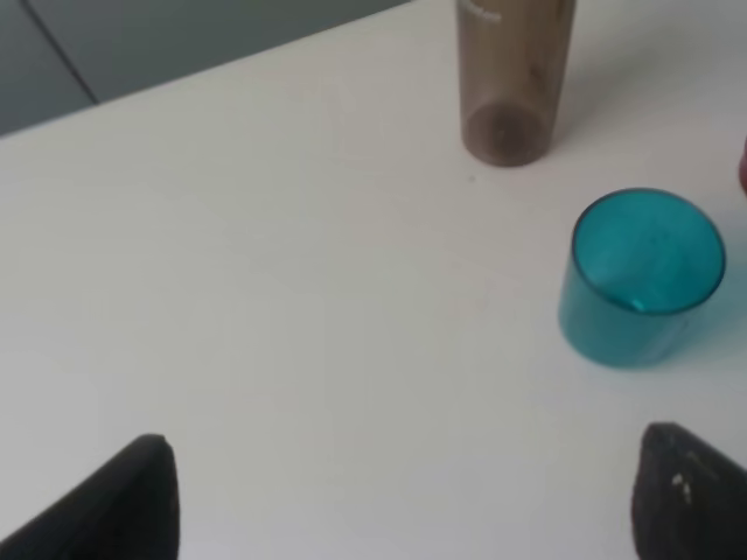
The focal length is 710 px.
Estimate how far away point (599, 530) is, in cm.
37.1
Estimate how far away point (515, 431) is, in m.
0.398
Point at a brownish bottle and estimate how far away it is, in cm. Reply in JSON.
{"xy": [515, 41], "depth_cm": 38.3}
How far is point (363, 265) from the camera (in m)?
0.457
